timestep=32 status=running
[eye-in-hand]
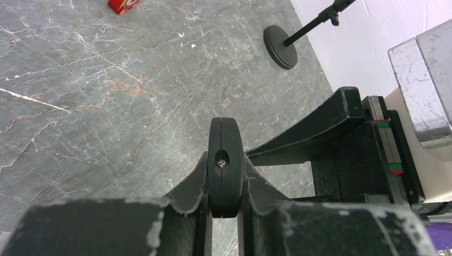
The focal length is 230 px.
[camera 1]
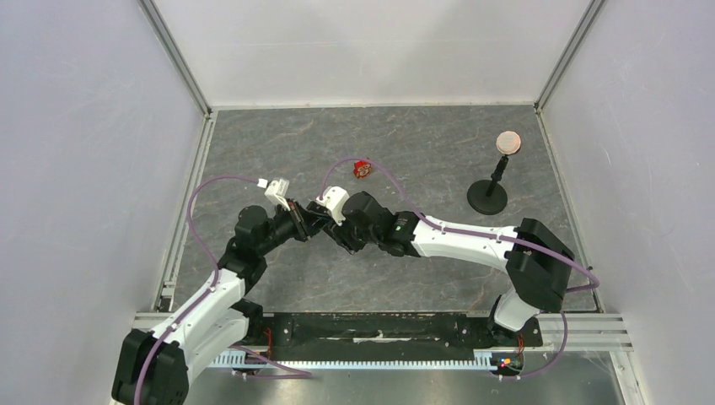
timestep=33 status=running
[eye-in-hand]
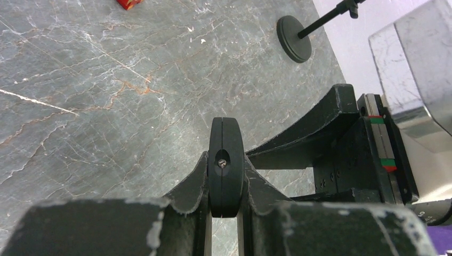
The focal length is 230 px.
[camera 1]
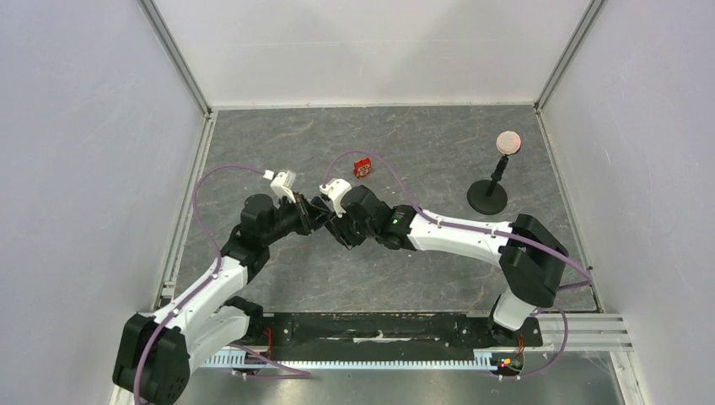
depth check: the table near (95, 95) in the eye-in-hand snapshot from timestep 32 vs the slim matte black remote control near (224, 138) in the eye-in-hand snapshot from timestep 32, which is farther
The table, it's more distant.
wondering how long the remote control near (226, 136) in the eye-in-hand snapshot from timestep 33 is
My estimate is 0.039 m.
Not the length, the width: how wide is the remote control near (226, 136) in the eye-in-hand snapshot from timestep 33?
Roughly 0.013 m.
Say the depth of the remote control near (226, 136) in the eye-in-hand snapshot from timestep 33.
Close to 0.087 m.
